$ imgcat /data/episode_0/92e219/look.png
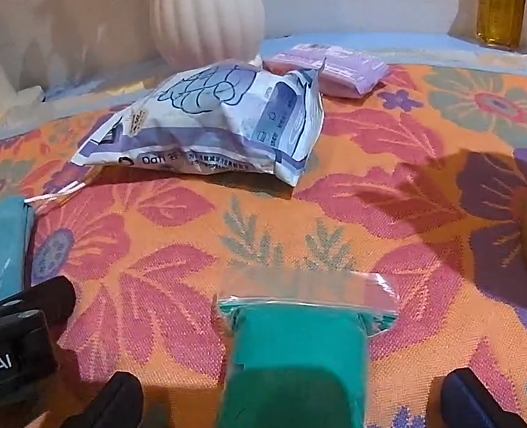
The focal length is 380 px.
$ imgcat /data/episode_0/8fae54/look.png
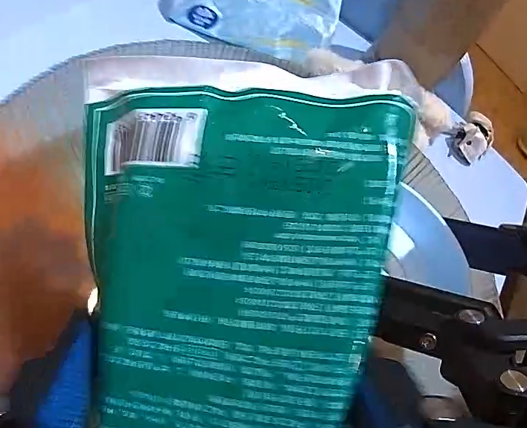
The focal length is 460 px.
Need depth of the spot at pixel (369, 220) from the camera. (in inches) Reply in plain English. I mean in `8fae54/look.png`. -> As far as I can tell, the spot at pixel (369, 220) is 3.3 in from the camera.
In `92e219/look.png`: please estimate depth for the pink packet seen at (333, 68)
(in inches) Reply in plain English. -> The estimated depth of the pink packet seen at (333, 68) from the camera is 8.9 in.
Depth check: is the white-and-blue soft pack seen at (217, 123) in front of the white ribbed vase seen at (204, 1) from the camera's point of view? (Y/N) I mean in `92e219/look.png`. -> Y
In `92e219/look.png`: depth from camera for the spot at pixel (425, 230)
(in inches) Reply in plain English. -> Relative to the camera, the spot at pixel (425, 230) sits at a depth of 5.7 in.
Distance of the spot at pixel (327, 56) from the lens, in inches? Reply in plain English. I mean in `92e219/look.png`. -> The distance from the camera to the spot at pixel (327, 56) is 9.4 in.
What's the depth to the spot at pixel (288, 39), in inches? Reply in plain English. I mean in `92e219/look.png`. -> The camera is separated from the spot at pixel (288, 39) by 14.4 in.
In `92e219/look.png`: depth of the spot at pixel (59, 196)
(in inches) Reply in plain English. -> The spot at pixel (59, 196) sits 8.2 in from the camera.
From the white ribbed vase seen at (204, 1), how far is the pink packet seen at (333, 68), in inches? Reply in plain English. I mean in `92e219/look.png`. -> The pink packet seen at (333, 68) lies at a distance from the white ribbed vase seen at (204, 1) of about 4.2 in.
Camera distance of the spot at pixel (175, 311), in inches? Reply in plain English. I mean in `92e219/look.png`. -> In camera coordinates, the spot at pixel (175, 311) has a depth of 5.4 in.
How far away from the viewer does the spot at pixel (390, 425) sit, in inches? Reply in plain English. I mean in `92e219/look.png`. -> From where the picture was taken, the spot at pixel (390, 425) is about 3.7 in away.
